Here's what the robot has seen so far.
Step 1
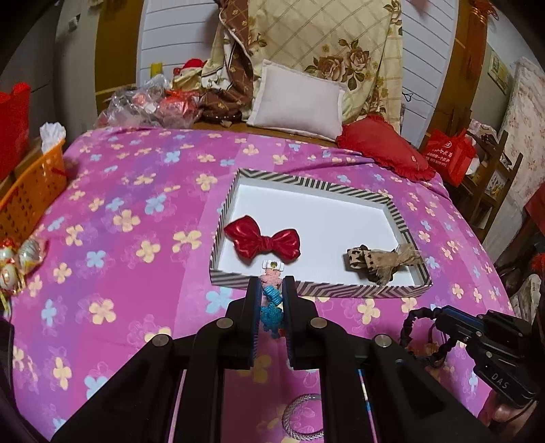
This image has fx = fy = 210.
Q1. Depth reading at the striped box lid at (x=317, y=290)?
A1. 239mm

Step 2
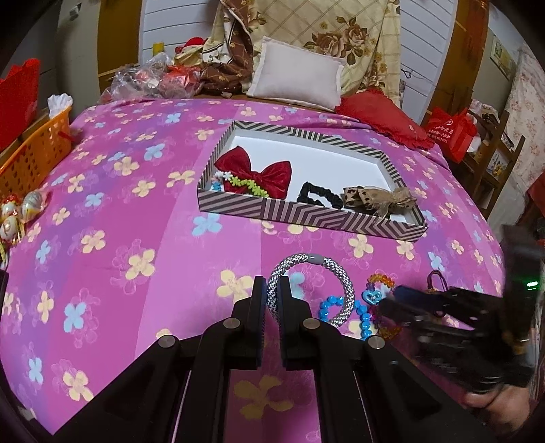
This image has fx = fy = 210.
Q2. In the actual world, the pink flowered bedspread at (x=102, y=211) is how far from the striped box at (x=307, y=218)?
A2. 286mm

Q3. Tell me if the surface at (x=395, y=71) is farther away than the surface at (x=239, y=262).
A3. yes

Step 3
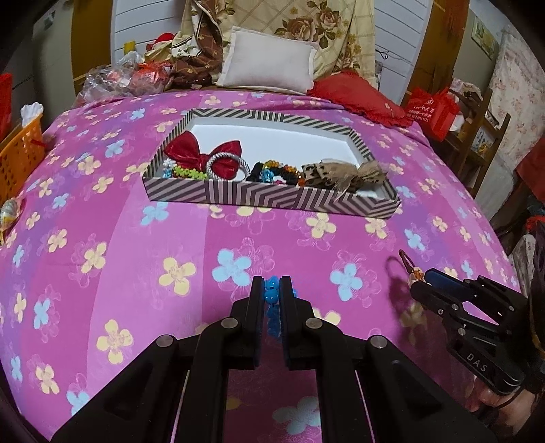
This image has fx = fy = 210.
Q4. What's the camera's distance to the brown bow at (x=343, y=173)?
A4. 242mm

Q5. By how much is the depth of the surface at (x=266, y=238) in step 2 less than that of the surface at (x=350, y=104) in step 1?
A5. 606mm

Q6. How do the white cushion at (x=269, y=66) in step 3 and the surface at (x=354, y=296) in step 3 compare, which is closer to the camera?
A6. the surface at (x=354, y=296) in step 3

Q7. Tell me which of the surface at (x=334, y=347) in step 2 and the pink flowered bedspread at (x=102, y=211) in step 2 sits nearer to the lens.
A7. the surface at (x=334, y=347) in step 2

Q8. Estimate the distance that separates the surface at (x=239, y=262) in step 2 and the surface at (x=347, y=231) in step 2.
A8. 146mm

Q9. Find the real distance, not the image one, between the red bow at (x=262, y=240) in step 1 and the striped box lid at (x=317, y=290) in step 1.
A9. 97mm

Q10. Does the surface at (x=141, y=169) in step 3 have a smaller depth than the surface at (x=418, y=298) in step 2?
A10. no

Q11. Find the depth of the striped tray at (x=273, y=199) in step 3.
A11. 233mm

